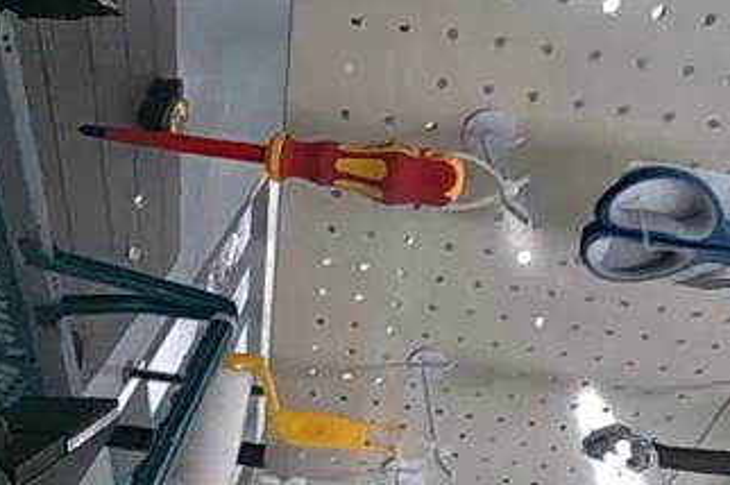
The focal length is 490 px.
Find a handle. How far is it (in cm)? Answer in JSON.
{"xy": [395, 173], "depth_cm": 24.6}
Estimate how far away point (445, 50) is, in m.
0.298
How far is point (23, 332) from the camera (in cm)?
30.4
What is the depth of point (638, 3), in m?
0.279
